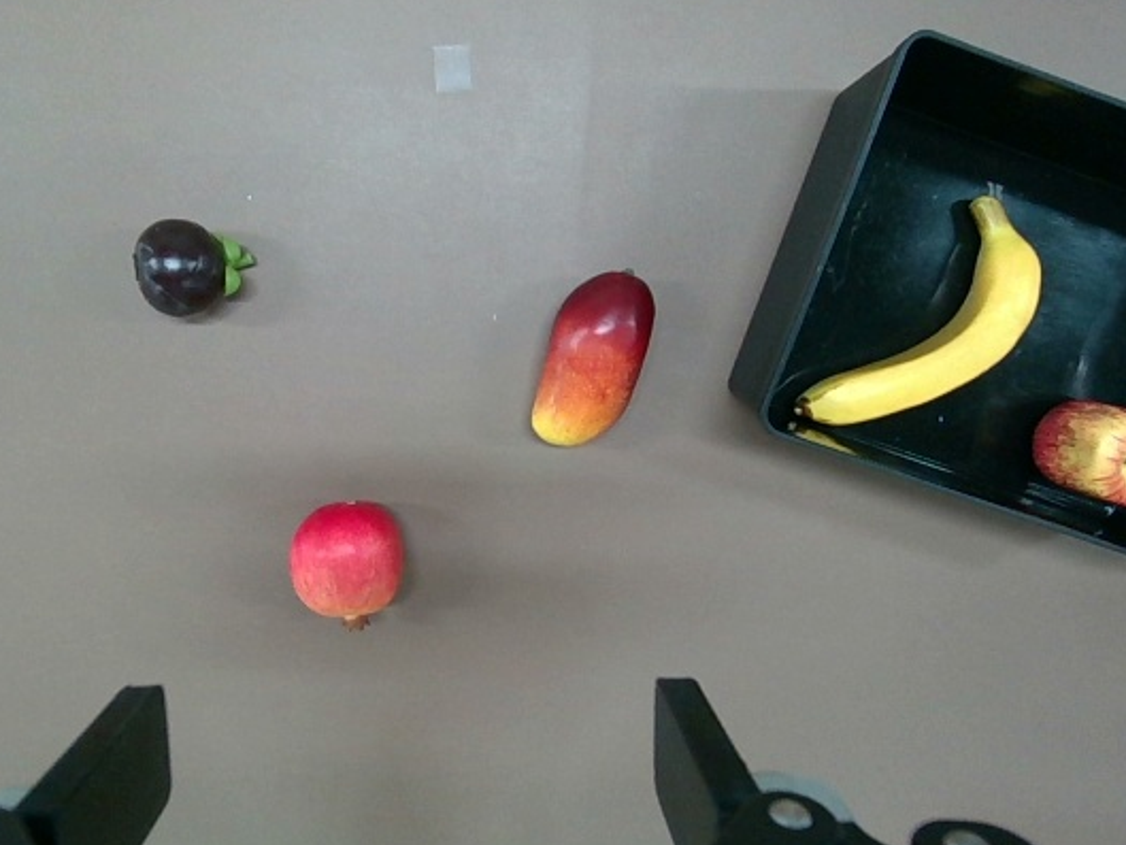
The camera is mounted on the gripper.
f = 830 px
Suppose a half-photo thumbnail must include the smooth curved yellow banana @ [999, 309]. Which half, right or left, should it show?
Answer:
right
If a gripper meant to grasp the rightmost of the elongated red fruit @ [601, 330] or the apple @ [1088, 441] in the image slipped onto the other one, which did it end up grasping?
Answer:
the elongated red fruit
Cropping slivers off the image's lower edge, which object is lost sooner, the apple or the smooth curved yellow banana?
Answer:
the apple
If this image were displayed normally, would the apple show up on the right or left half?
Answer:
right
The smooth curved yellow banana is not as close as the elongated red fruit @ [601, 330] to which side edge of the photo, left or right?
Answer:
left
